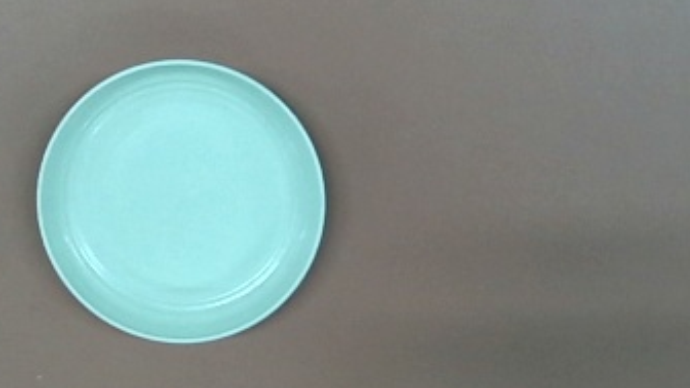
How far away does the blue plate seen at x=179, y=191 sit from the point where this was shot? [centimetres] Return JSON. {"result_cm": 56.8}
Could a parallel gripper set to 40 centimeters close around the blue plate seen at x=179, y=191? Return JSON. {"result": true}
